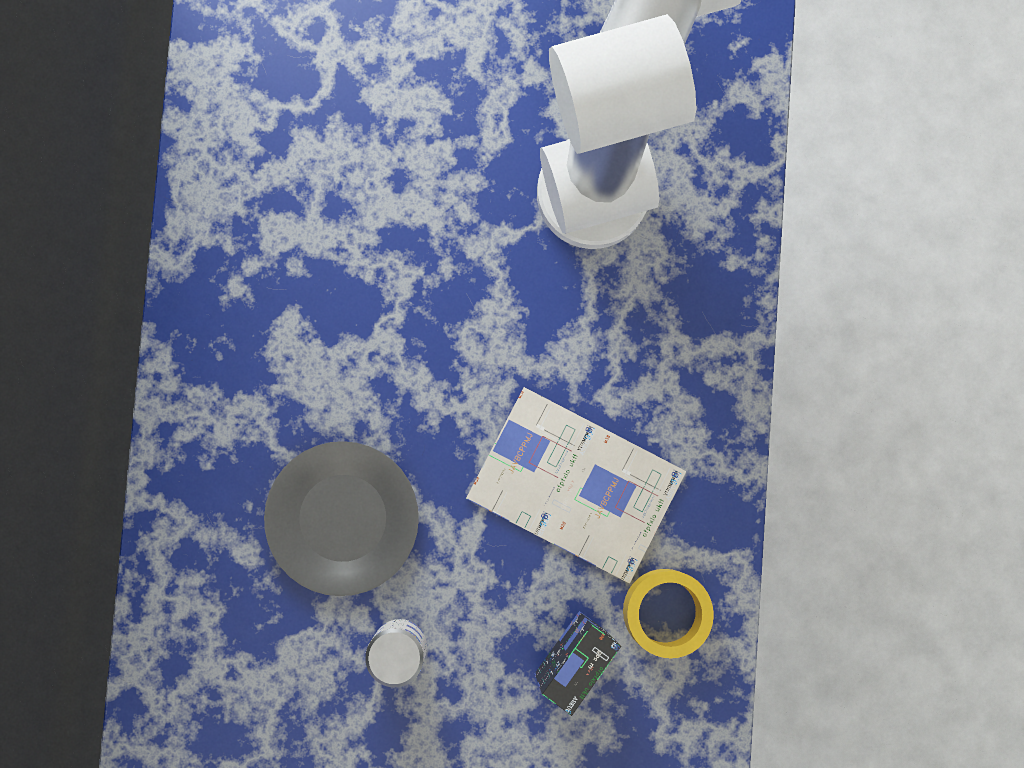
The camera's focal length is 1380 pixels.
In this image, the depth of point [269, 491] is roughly 1.67 m.
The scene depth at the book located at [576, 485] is 1.69 m.
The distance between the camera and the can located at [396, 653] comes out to 1.56 m.
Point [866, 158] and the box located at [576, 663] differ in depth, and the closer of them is the box located at [576, 663].
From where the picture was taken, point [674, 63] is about 1.29 m away.
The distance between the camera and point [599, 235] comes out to 1.69 m.
